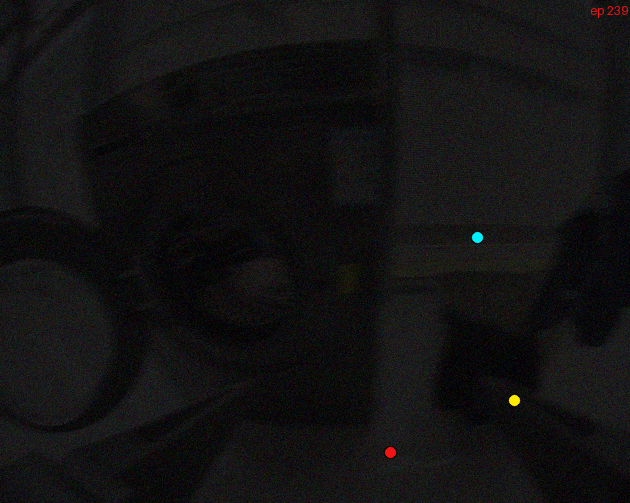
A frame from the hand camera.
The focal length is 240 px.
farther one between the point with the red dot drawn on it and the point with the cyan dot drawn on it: the point with the cyan dot drawn on it
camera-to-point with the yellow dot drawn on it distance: 5.5cm
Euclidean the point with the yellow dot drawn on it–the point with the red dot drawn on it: 64.3cm
